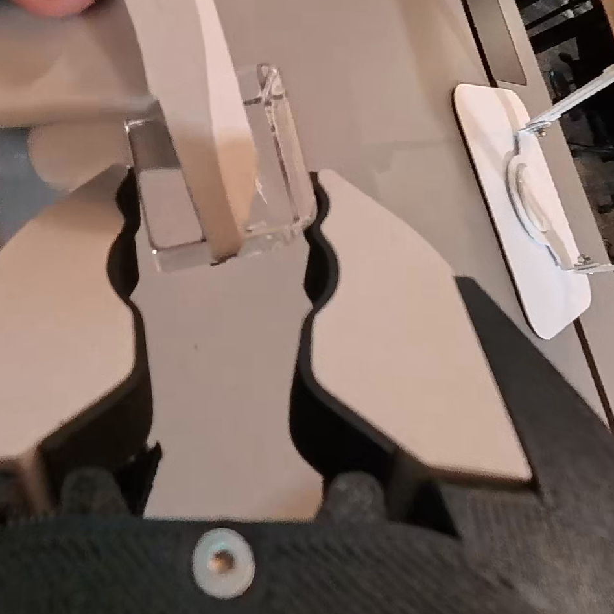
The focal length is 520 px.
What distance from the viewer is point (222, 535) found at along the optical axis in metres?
0.06

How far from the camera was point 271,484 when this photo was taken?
0.784 feet

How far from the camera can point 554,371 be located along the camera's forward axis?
0.09 m

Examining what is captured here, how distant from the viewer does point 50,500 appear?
6.8 cm

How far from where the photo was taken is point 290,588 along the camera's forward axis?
56mm

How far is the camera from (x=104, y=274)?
8.8 centimetres

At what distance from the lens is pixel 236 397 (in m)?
0.23

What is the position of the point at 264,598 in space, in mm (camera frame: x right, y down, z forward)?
(-5, 26, 55)

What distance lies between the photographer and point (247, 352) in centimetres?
23.9

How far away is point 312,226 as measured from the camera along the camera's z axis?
0.396ft
